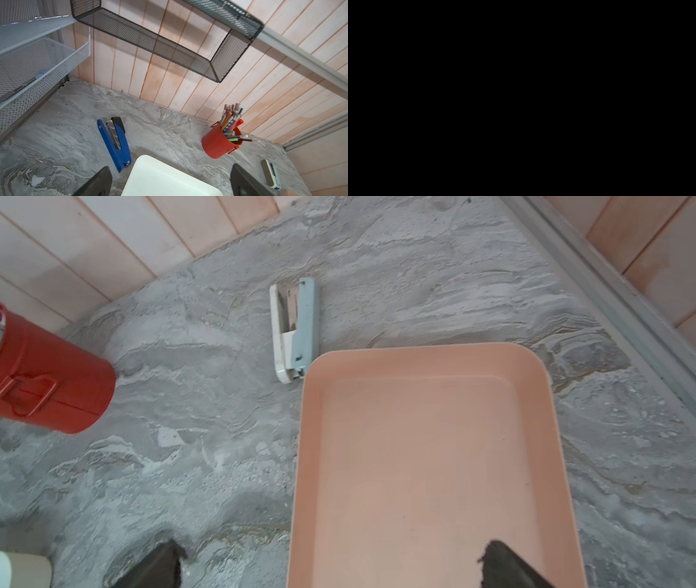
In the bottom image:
the small grey-white stapler located at column 295, row 330 horizontal side vs hand:
Left
viewer distance to the small grey-white stapler located at column 295, row 330:
315 millimetres
